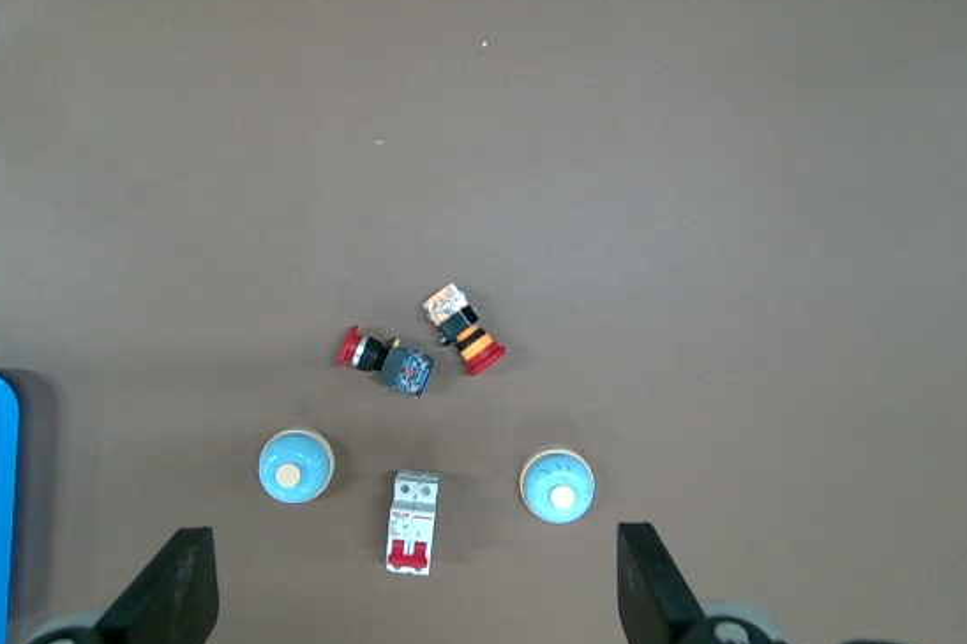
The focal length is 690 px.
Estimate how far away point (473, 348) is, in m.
0.576
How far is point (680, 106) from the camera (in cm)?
60.4
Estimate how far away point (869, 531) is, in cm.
60.2
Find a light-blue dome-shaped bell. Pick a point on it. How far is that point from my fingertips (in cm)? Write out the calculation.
Where the fingertips would meet: pixel (416, 537), depth ≈ 16.4 cm
Light-blue dome-shaped bell: pixel (299, 461), depth ≈ 56.6 cm
Ahead = object depth − fingertip depth = 56.6 − 16.4 = 40.2 cm
Right of the fingertips ≈ -12.4 cm
Down from the fingertips ≈ 8.4 cm
Straight-line distance = √(ahead² + right² + down²) = √(40.2² + (-12.4)² + 8.4²) = 42.9 cm
